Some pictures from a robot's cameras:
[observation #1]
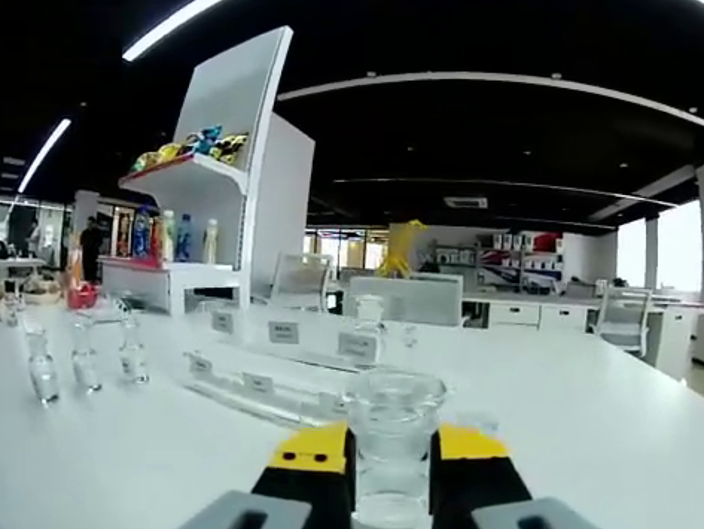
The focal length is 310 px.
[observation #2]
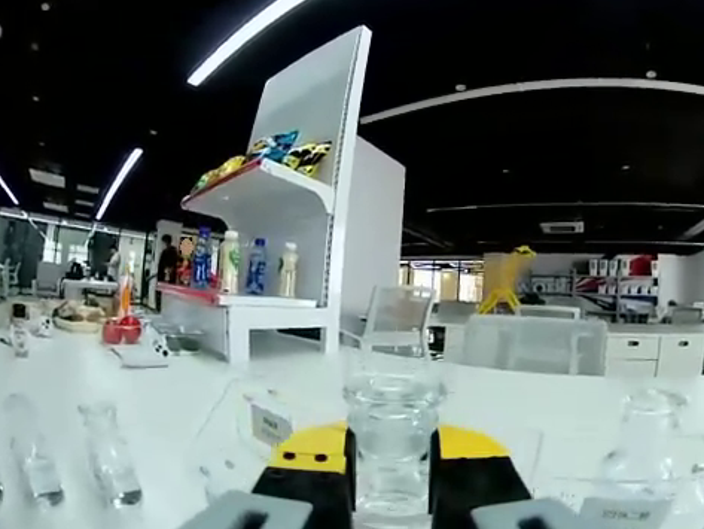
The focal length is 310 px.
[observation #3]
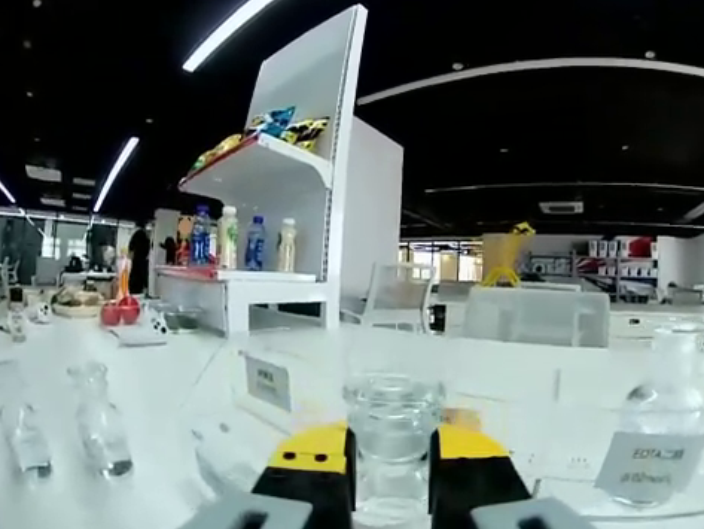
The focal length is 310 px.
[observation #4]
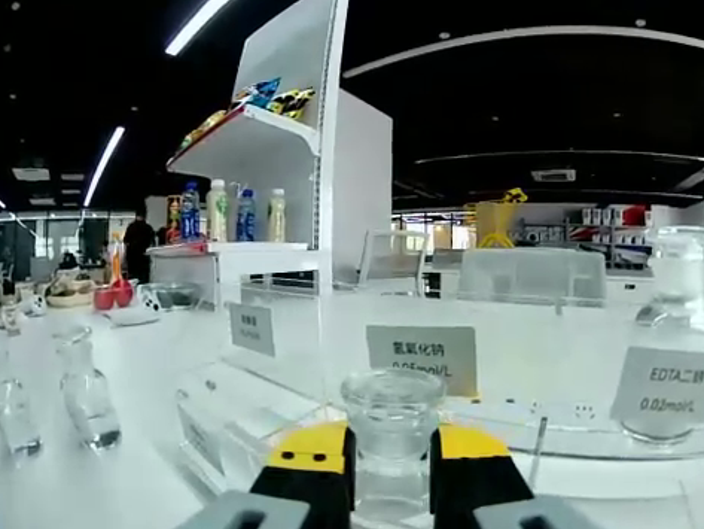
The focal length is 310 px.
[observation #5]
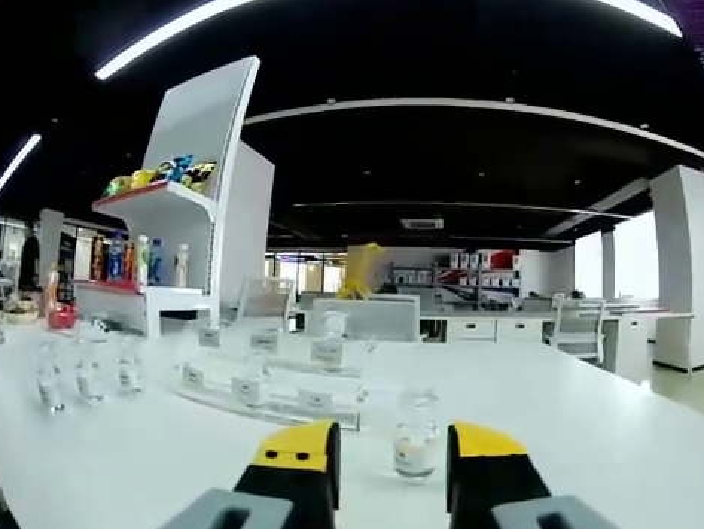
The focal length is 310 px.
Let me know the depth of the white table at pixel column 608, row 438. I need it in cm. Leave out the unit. 25.2
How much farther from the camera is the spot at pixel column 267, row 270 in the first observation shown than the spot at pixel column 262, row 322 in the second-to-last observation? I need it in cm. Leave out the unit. 312.5
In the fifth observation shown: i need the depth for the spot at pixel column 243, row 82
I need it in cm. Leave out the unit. 130.6
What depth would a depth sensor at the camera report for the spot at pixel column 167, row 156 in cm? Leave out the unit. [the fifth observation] 140.7
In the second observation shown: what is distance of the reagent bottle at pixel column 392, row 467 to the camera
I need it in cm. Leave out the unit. 9.5
